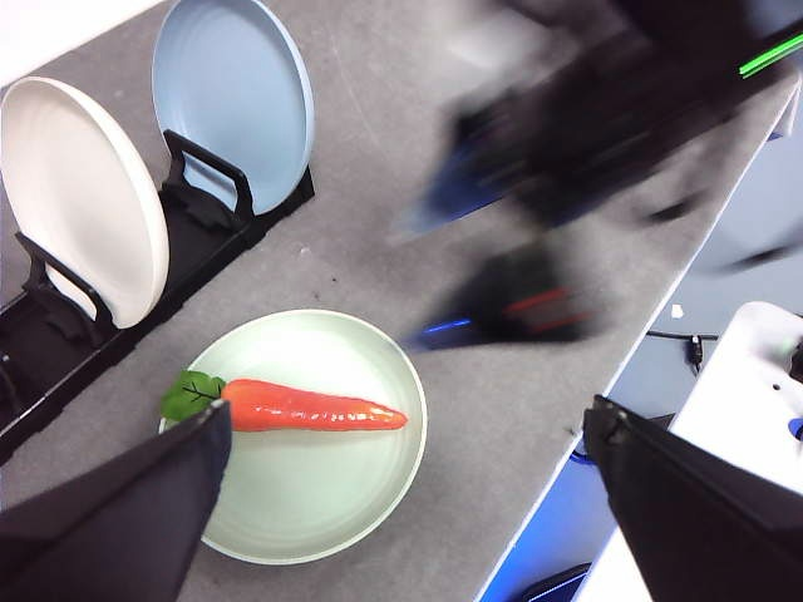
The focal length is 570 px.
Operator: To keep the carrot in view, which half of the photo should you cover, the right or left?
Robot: right
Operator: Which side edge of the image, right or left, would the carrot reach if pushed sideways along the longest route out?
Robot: right
